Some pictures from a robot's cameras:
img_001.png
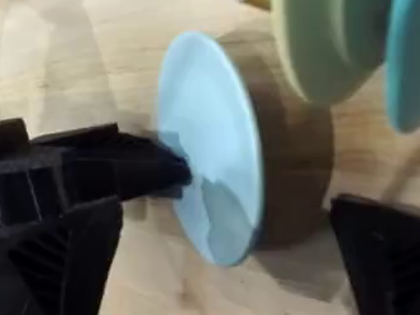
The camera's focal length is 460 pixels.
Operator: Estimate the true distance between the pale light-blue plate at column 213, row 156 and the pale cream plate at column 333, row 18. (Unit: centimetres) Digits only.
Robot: 12.9
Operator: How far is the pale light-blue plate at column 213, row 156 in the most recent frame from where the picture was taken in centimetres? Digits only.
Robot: 22.4
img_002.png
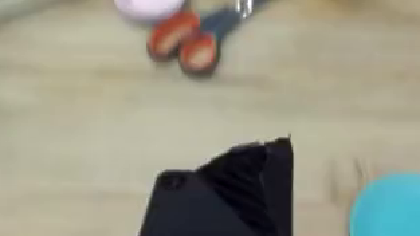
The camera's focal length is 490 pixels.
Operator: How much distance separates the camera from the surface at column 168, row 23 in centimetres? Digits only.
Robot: 53.4
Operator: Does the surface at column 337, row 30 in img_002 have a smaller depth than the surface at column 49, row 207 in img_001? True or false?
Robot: False
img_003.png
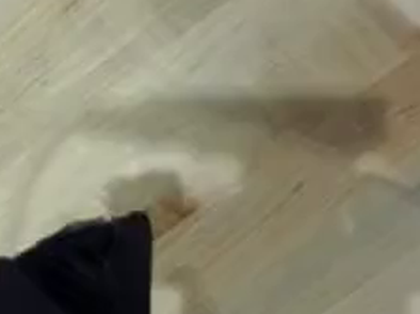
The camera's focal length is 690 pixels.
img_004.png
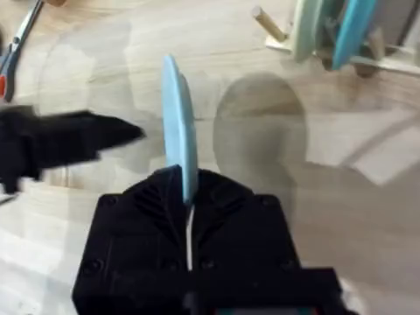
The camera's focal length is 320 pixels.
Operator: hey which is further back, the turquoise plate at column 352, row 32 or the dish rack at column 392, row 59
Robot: dish rack
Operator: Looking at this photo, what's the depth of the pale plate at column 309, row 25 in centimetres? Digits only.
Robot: 18.6
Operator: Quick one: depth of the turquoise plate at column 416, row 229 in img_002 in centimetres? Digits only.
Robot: 40.8
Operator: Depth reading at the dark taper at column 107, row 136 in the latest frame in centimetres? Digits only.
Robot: 28.0
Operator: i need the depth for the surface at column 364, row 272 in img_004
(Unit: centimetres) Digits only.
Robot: 25.8
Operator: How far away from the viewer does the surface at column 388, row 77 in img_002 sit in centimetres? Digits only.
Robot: 49.5
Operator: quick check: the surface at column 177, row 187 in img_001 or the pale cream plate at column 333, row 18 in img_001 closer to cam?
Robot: pale cream plate at column 333, row 18 in img_001
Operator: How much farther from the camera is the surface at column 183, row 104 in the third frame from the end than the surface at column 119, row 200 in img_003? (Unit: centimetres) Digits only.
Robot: 8.4
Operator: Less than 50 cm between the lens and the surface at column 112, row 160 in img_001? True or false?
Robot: True
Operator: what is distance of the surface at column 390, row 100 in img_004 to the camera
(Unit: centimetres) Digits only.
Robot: 24.7
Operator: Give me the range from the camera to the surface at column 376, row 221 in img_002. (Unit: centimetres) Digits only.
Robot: 41.4
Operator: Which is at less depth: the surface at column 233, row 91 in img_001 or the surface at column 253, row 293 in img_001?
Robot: surface at column 233, row 91 in img_001
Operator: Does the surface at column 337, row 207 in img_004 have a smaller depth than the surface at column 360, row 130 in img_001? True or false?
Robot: False
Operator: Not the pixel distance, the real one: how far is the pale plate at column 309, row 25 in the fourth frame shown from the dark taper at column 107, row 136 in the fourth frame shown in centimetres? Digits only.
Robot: 18.4
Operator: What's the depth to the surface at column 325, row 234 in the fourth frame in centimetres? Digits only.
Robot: 27.2
